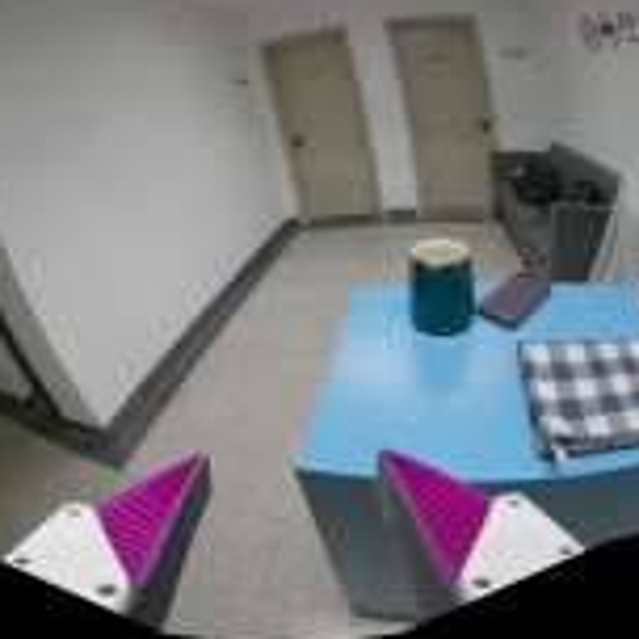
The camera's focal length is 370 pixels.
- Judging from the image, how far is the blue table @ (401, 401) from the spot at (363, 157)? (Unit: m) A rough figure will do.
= 3.6
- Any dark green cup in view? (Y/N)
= Y.
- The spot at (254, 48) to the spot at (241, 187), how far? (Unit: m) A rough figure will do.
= 1.7
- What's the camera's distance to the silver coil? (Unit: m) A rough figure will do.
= Can't see any silver coil.
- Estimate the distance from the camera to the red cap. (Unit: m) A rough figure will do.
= Red cap not found.
